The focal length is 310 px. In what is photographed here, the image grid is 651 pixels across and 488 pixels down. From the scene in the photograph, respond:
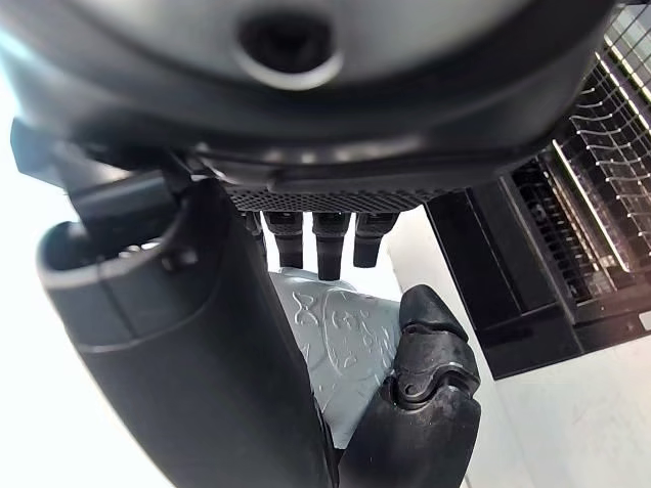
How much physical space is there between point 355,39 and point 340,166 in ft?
0.065

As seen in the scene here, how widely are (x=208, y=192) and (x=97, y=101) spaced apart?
0.020 m

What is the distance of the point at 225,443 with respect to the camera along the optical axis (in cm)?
6.3

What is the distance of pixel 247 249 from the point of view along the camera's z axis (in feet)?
0.216

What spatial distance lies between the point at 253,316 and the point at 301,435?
0.038 meters

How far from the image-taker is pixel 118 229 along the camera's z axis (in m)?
0.053

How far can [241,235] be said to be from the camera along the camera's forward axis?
64 mm

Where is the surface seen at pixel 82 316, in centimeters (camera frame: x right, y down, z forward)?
(-3.8, 1.1, 4.8)

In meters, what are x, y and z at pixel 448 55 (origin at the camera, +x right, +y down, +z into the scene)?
(0.017, -0.027, 0.045)

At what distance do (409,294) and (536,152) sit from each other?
81 millimetres

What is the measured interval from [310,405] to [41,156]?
0.263 ft

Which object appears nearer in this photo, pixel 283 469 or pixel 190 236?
pixel 190 236

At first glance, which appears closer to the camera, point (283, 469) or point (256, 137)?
point (256, 137)

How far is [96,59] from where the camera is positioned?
1.62 inches

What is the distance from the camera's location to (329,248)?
0.133m

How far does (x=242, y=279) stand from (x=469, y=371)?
3.04 inches

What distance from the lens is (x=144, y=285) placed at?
0.048 m

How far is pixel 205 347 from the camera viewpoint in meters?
0.055

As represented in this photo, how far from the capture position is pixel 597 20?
0.045 meters

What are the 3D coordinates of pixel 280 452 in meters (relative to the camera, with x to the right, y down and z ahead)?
(-0.011, 0.050, 0.072)
